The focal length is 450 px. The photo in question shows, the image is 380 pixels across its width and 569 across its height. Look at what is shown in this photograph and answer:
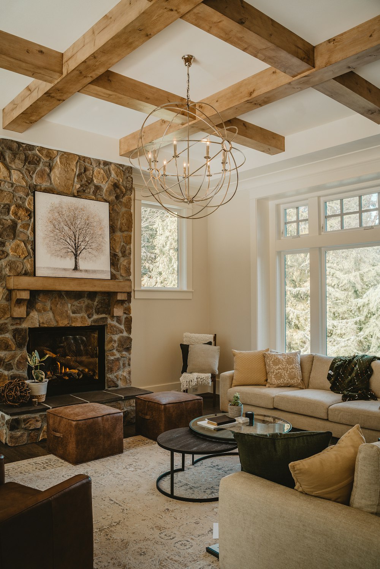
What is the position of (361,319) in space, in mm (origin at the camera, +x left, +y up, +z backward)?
(-1913, -392, -5066)

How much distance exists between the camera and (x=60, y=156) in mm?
4836

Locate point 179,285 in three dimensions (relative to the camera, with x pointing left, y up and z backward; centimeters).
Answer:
(14, -2, -653)

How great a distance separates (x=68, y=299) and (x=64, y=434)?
5.32 feet

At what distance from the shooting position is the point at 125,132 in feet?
16.5

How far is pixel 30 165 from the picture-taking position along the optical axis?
4.63m

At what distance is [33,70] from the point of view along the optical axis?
3.31m

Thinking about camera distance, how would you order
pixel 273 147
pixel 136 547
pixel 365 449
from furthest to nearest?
pixel 273 147
pixel 136 547
pixel 365 449

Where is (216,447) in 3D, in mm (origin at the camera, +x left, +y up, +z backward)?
(-178, -1118, -3111)

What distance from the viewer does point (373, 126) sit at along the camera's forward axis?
170 inches

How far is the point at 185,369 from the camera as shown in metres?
5.87

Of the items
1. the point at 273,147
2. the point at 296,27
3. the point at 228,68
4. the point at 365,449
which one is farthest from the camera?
the point at 273,147

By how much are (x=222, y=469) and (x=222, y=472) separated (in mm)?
73

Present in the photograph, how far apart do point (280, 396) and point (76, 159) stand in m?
3.30

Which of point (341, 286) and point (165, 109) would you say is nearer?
point (165, 109)

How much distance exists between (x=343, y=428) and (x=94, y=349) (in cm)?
285

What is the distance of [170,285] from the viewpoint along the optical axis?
6398 mm

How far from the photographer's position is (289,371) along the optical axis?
4875mm

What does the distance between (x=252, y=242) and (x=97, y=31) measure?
3.57 m

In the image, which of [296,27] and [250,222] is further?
[250,222]

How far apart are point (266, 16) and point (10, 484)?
3.07m

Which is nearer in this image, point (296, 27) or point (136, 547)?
point (136, 547)

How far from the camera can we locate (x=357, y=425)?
2.04 meters
